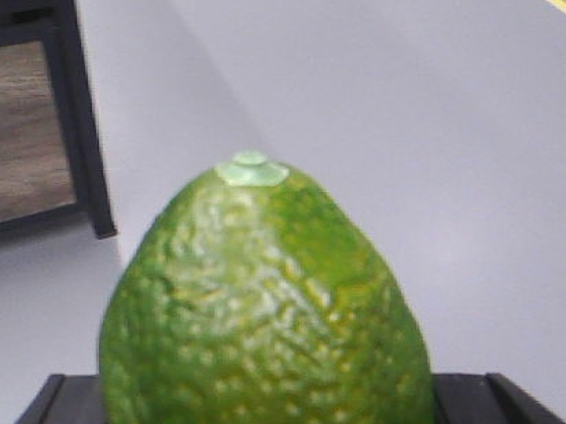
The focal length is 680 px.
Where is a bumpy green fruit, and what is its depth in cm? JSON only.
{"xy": [267, 371], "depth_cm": 10.0}
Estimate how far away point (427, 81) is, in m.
2.072
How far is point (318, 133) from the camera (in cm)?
186.0
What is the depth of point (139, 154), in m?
1.753
